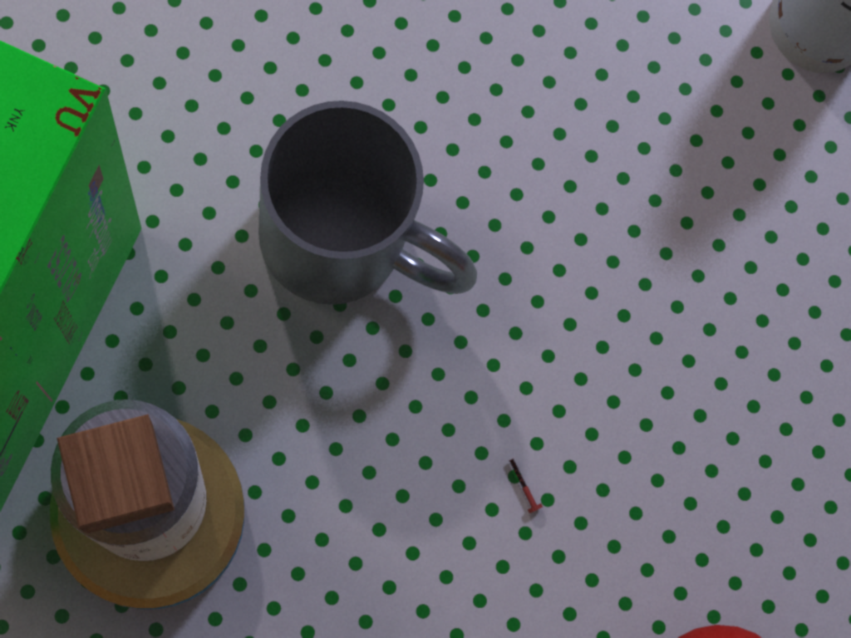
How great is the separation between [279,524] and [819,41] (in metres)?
0.347

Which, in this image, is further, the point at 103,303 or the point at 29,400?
the point at 103,303

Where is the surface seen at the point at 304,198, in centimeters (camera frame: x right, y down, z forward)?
(-5.8, -5.8, 80.1)

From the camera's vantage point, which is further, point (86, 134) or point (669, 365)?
point (669, 365)

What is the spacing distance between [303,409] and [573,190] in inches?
6.70

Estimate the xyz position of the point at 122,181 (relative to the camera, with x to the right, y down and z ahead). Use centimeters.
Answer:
(-12.6, -5.7, 69.6)

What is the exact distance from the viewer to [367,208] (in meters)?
0.804

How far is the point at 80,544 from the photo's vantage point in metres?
0.730

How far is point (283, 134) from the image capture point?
0.709 m

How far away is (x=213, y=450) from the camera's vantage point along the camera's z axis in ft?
2.442

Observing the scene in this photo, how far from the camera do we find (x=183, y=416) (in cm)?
78.0

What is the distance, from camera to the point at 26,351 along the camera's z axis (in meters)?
0.659

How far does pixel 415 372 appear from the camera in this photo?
795 mm

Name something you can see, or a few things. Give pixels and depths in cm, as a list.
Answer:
- bolt [525, 488]: 78.5 cm

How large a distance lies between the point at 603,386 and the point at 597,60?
0.164m

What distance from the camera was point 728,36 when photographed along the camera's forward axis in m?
0.844

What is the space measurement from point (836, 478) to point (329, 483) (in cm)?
24.4
